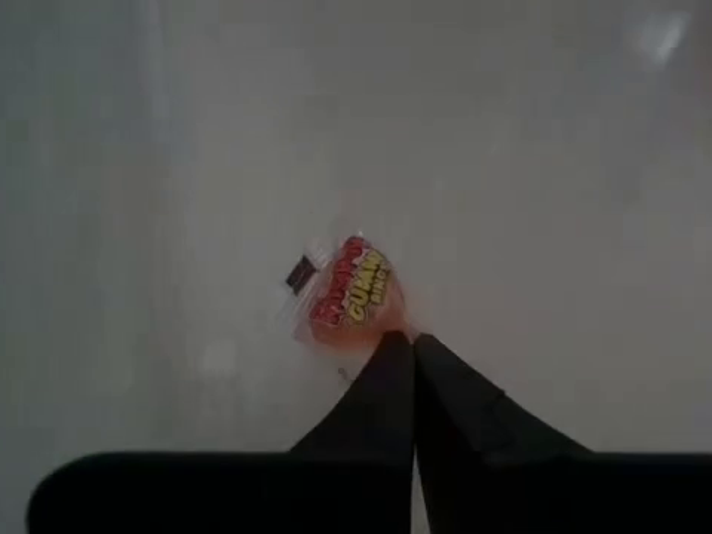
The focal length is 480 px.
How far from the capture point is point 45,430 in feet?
0.49

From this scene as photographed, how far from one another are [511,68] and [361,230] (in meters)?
0.10

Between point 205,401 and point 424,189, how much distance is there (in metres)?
0.11

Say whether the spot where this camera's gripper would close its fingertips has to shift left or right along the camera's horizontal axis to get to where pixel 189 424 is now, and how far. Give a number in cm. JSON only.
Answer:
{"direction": "left", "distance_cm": 6.6}

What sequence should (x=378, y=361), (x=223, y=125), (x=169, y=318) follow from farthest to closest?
(x=223, y=125) → (x=169, y=318) → (x=378, y=361)

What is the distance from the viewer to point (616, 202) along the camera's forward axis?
18.7 centimetres

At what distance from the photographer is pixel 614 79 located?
0.20 meters

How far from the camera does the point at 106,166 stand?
176mm

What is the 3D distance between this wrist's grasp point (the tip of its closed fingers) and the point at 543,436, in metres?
0.05

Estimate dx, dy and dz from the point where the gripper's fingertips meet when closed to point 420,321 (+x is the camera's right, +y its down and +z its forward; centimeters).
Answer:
(1.0, 0.0, 5.9)

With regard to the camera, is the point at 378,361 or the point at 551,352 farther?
the point at 551,352

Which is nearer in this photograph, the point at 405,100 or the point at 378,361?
the point at 378,361

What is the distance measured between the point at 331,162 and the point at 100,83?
94 mm

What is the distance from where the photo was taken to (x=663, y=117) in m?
0.20

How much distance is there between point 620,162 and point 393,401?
17.1cm

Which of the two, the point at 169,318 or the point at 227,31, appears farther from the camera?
the point at 227,31

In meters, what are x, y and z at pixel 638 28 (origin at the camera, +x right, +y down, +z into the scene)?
(0.128, -0.108, 0.213)

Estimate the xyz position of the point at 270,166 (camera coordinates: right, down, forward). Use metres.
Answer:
(-0.032, -0.037, 0.181)

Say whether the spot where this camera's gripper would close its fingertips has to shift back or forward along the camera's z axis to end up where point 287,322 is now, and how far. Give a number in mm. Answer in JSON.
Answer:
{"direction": "forward", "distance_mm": 55}

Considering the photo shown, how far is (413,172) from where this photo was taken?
18.4cm

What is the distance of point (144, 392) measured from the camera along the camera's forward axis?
15.5 centimetres

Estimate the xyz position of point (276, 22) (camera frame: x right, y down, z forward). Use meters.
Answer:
(-0.033, -0.101, 0.199)

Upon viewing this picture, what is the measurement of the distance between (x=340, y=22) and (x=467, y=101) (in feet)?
0.21

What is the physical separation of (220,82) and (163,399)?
4.73 inches

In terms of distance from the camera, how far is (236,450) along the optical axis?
0.501ft

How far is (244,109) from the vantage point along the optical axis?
0.19 metres

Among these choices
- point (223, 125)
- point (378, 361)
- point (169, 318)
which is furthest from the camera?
point (223, 125)
